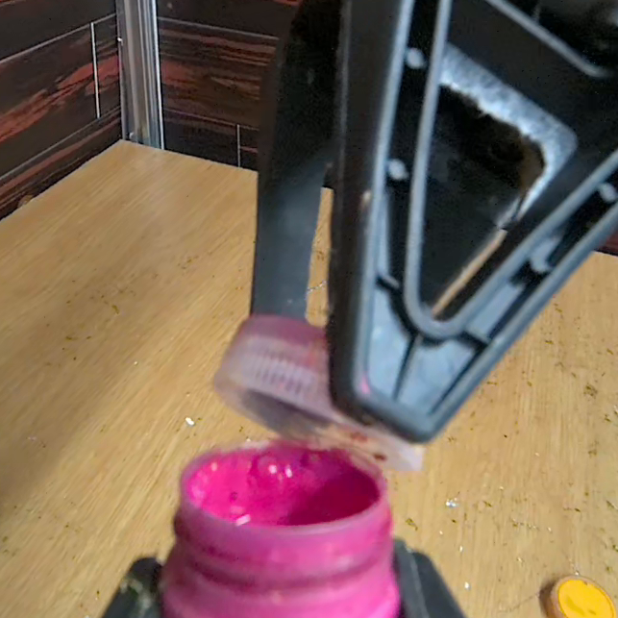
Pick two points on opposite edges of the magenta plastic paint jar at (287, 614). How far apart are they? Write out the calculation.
Actual size ≈ 2.8 cm
Edges: (162, 613), (397, 616)
Apparent size = sqrt((397 - 162)^2 + (616 - 613)^2) = 235 px
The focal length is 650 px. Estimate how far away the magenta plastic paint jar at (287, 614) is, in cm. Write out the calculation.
Distance = focal length * actual size / apparent size = 650 * 2.8 / 235 = 7.7 cm
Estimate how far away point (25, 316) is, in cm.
53.8
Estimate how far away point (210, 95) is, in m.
0.794
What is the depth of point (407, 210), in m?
0.092
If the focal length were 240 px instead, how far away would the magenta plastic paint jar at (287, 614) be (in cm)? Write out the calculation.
Distance = focal length * actual size / apparent size = 240 * 2.8 / 235 = 2.9 cm
